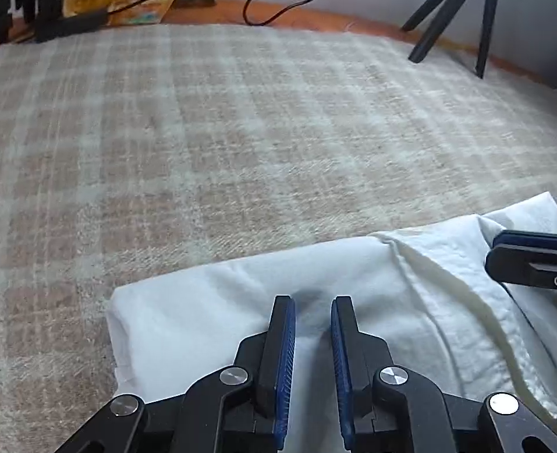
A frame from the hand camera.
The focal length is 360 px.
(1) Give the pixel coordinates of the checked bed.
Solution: (144, 154)
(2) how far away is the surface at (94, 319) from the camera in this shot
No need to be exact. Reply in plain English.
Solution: Seen from the camera, the surface at (94, 319) lies at a depth of 0.12 m.
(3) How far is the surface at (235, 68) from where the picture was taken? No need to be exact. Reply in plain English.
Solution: The distance between the lens and the surface at (235, 68) is 0.24 m.
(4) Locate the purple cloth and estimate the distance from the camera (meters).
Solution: This photo doesn't show any purple cloth.
